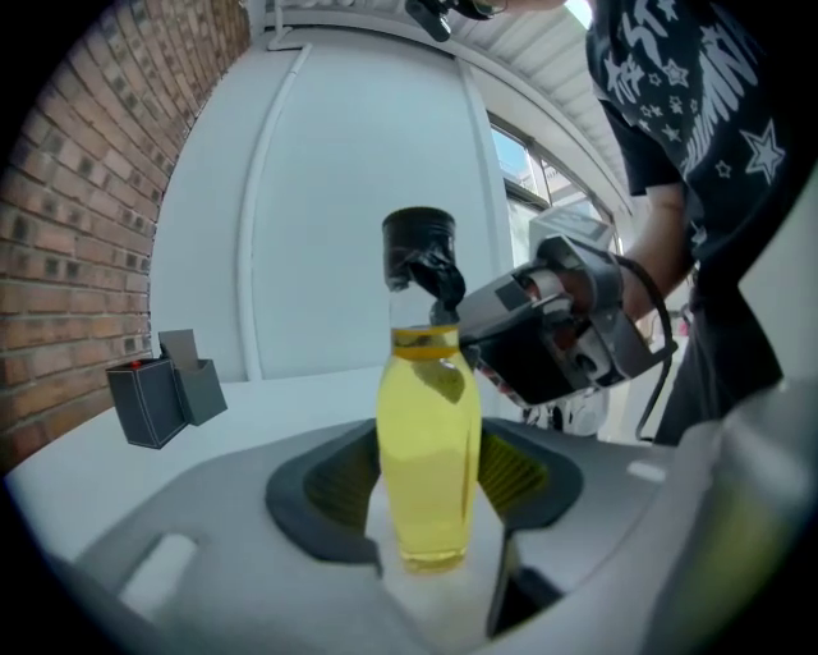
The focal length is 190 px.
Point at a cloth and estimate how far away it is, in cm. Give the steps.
Location: (437, 274)
Edge pixels: (383, 263), (455, 260)
Apparent span = sqrt((455 - 383)^2 + (263 - 260)^2) = 72 px
Physical span: about 3.5 cm
Depth = focal length * physical span / apparent span = 190 * 3.5 / 72 = 9.2 cm
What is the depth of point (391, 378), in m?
0.096
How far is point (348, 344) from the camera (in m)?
0.553
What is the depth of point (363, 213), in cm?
54.3
